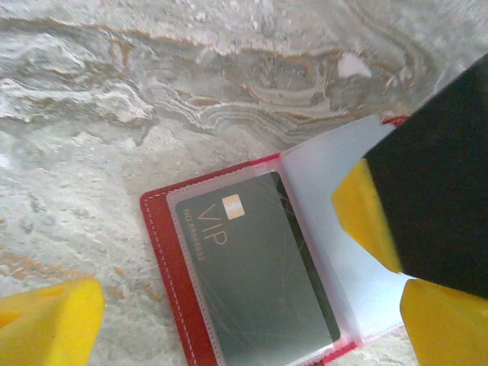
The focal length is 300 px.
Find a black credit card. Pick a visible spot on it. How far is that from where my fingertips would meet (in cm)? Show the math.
Where the fingertips would meet: at (251, 296), depth ≈ 9.3 cm
Black credit card: at (261, 289), depth ≈ 14.0 cm
Ahead = object depth - fingertip depth = 14.0 - 9.3 = 4.7 cm
Right of the fingertips ≈ 0.5 cm
Down from the fingertips ≈ 1.5 cm
Straight-line distance = sqrt(ahead^2 + right^2 + down^2) = sqrt(4.7^2 + 0.5^2 + 1.5^2) = 5.0 cm
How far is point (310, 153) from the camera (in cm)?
15.3
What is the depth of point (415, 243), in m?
0.080
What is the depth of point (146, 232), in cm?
14.5
